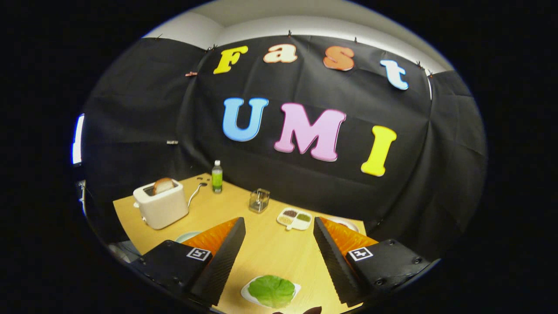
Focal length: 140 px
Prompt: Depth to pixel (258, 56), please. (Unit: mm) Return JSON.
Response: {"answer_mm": 726}

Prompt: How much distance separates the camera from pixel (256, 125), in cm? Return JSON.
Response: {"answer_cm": 81.6}

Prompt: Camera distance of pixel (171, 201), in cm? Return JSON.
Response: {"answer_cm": 39.9}

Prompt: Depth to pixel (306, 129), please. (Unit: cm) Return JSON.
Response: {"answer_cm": 73.9}

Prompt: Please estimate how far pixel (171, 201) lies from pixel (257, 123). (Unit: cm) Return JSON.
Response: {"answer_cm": 65.7}

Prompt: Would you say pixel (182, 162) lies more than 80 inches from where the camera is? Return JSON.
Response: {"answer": false}

